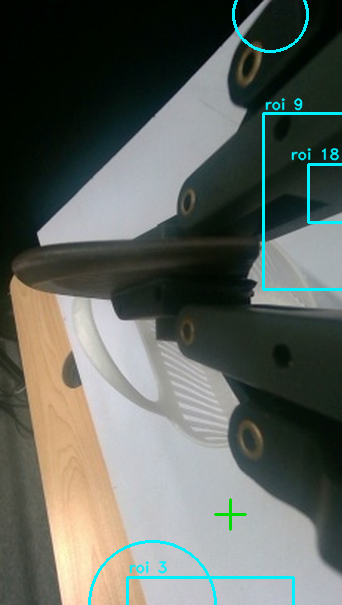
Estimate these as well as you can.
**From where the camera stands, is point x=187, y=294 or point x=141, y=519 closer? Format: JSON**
{"result": "point x=187, y=294"}

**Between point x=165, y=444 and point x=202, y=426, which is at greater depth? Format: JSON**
{"result": "point x=165, y=444"}

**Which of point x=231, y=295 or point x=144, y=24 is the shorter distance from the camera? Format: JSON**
{"result": "point x=231, y=295"}

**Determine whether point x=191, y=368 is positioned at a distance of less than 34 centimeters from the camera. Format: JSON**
{"result": true}

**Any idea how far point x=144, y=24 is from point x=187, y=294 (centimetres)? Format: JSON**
{"result_cm": 56.5}

